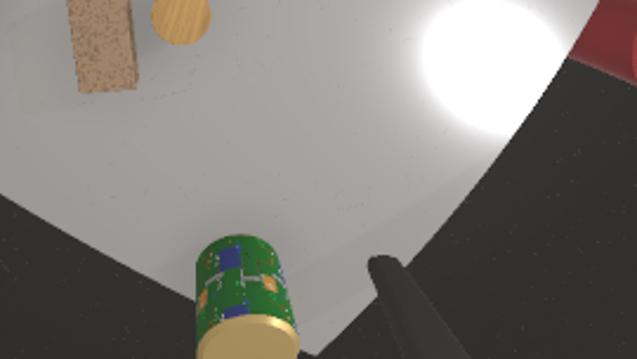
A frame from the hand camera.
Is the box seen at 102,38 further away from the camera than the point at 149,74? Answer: No
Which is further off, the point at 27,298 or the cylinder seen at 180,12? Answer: I think the point at 27,298.
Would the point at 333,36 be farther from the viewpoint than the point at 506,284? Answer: No
